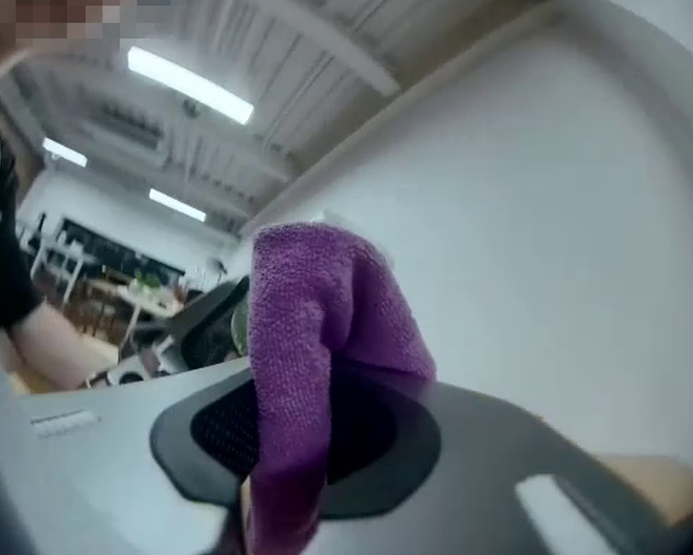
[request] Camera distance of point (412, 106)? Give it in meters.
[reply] 1.215 meters from the camera.
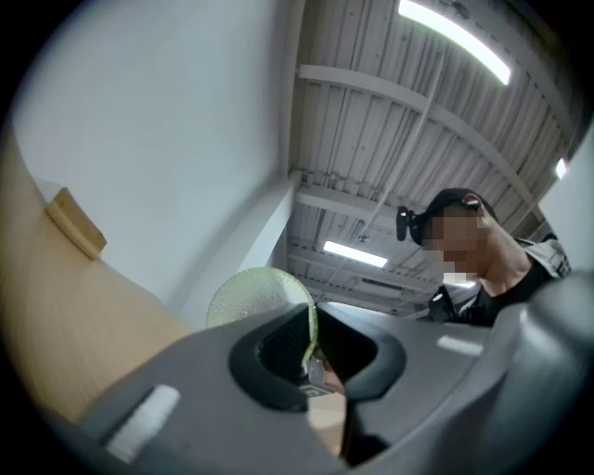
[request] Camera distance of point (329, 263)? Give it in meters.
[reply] 3.296 meters from the camera.
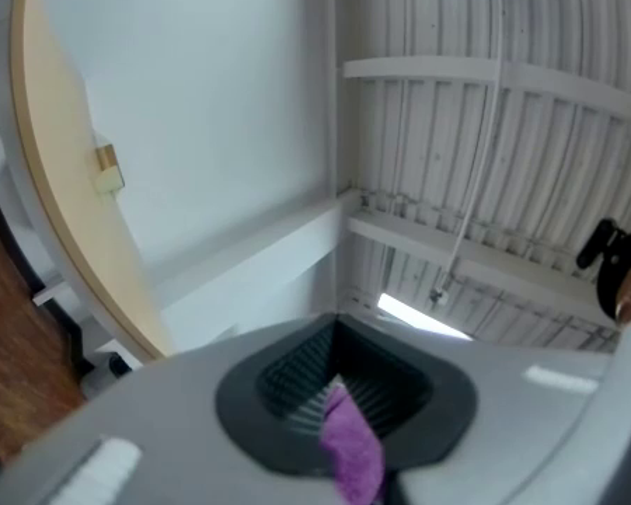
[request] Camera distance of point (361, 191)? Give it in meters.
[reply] 2.265 meters from the camera.
